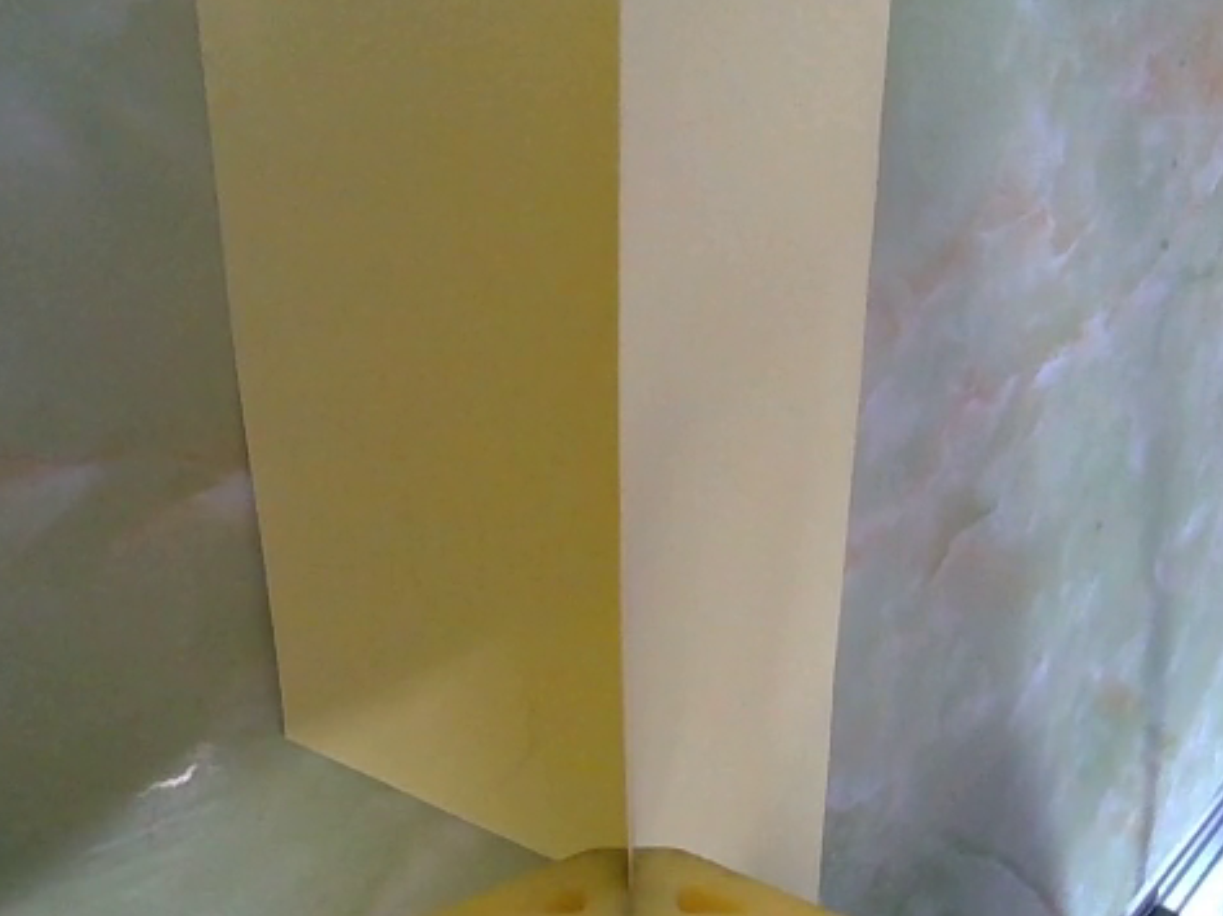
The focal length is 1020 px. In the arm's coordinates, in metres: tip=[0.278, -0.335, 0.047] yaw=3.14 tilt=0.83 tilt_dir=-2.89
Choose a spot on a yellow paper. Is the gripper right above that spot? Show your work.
Yellow paper: at (420, 68)
Spot straight below the gripper: (420, 715)
Gap right in the image ≈ -0.011 m
Gap up in the image ≈ 0.067 m
Image right, in the arm's axes = (cos(yaw), sin(yaw)) = (cos(3.14), sin(3.14)) = (-1.000, 0.002)
Image up, in the arm's axes = (-sin(yaw), cos(yaw)) = (-0.002, -1.000)
Move = gap right × image right + gap up × image up = -0.011 × (-1.000, 0.002) + 0.067 × (-0.002, -1.000) = (0.011, -0.067) m
New position = tip + move = (0.278, -0.335) + (0.011, -0.067) = (0.289, -0.402) m
Length of the move = √(0.011² + (-0.067)²) = 0.068 m
Lined up (within 0.02 m)? 0.068 ≥ 0.02, so no
